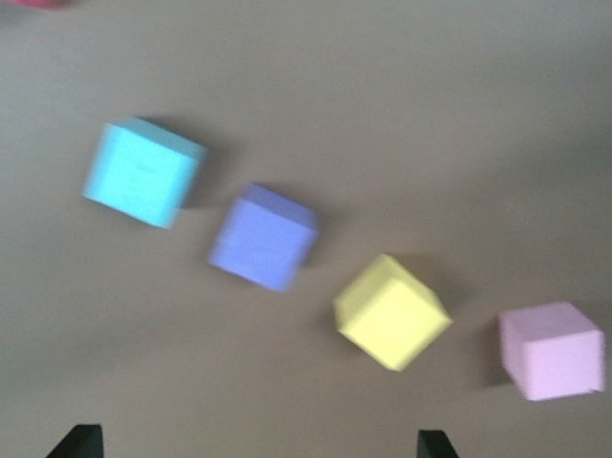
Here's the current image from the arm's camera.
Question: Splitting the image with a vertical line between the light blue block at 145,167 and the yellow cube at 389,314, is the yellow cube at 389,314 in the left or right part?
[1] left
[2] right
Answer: 2

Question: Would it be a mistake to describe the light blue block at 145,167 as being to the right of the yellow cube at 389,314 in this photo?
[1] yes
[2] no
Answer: 1

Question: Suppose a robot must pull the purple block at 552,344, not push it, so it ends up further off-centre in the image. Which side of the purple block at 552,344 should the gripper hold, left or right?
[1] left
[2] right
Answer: 2

